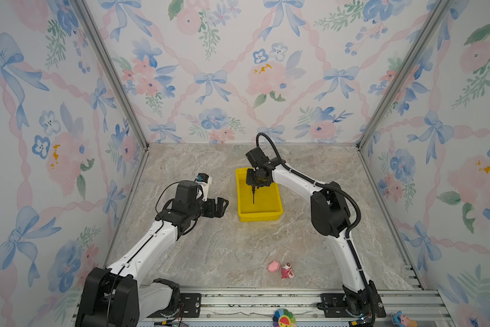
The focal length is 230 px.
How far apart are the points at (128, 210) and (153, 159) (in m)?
0.293
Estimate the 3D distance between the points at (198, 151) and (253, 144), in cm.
30.3
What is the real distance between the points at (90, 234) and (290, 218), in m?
0.767
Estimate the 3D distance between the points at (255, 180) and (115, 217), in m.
0.633
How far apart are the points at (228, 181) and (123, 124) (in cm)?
56.2
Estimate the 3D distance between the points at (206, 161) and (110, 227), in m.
0.514
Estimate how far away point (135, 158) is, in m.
1.181
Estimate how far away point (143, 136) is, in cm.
121.1
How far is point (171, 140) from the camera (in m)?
1.239
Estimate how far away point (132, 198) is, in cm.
103.4
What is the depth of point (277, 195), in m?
0.946
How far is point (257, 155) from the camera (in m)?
0.829
